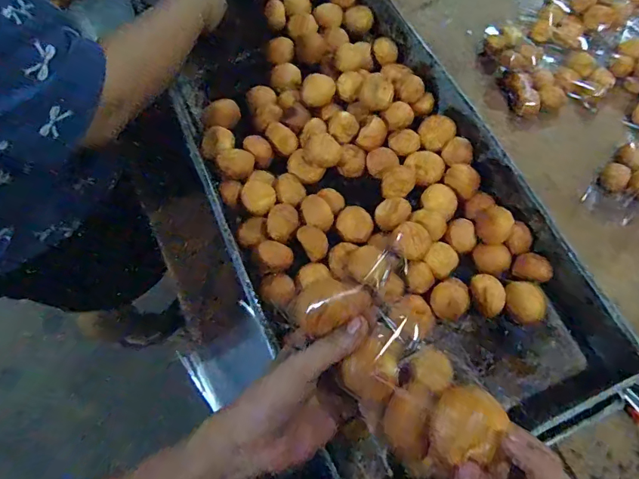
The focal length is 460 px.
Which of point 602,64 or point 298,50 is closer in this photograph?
point 298,50

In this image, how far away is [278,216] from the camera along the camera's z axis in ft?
1.867

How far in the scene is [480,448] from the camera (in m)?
0.284

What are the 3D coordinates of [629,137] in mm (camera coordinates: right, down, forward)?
(555, -183, 797)

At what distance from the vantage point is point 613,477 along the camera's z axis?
62.1 centimetres

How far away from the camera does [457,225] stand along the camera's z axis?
1.932 ft

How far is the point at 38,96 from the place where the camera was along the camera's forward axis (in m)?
0.497

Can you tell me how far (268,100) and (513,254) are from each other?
0.401 meters

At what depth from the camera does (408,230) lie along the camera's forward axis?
55.4 centimetres

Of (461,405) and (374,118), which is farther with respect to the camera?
(374,118)

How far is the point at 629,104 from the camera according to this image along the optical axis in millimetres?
835

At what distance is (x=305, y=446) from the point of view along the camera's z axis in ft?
1.194

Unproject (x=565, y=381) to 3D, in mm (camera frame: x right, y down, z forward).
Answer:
(289, 165, 543)

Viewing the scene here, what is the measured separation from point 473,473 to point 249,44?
0.746 metres

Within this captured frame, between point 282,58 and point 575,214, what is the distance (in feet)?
1.798

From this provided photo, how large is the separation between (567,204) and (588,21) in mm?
416

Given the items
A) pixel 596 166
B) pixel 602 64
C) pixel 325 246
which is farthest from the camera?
pixel 602 64

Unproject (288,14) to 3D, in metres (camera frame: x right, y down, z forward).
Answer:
(-0.052, -0.378, 0.741)

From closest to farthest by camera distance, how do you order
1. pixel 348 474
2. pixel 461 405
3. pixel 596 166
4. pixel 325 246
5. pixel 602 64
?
pixel 461 405 < pixel 348 474 < pixel 325 246 < pixel 596 166 < pixel 602 64

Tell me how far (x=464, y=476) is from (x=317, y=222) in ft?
1.154

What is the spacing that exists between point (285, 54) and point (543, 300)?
1.643ft

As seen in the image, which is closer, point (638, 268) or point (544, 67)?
point (638, 268)

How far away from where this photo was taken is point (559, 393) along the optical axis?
545 mm
